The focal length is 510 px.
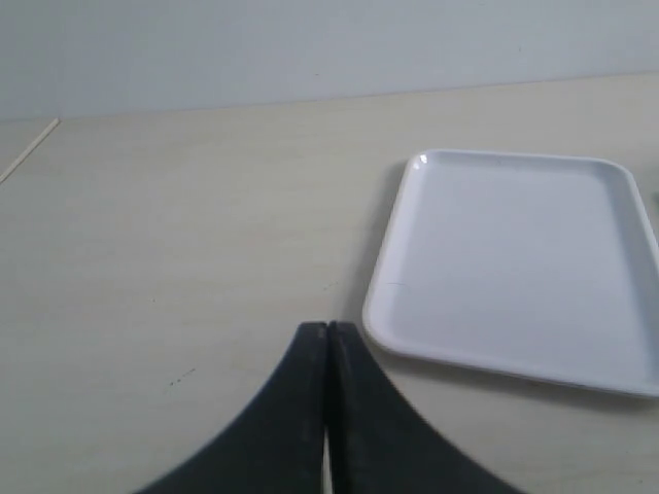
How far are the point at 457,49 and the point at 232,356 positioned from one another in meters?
0.463

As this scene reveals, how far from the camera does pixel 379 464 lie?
64 mm

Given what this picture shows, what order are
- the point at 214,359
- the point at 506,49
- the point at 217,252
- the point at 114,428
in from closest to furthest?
the point at 114,428 → the point at 214,359 → the point at 217,252 → the point at 506,49

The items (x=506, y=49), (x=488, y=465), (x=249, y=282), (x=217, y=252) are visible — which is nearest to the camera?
(x=488, y=465)

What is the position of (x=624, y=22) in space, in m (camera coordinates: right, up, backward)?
(0.346, 0.235, -0.597)

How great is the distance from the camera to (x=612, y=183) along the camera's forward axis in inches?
17.55

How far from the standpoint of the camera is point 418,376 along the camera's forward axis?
1.018 feet

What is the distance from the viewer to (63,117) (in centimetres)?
66.2

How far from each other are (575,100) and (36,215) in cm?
58.9

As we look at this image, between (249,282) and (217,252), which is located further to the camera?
(217,252)

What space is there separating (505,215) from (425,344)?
0.516ft

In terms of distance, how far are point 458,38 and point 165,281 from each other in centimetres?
43.8

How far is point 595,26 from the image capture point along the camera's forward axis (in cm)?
59.9

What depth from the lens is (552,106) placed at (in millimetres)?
586

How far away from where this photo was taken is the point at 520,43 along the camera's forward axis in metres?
0.611

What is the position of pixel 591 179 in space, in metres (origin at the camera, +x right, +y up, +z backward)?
(0.235, 0.040, -0.457)

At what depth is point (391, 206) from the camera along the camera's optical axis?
453mm

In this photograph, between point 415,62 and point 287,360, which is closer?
point 287,360

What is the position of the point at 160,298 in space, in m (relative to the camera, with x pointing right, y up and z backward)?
(-0.125, -0.056, -0.381)

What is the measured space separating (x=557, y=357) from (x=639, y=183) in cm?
22.8

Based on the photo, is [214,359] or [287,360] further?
[214,359]

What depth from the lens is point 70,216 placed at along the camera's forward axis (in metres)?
0.480

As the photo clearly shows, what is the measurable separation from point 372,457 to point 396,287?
12.04 inches
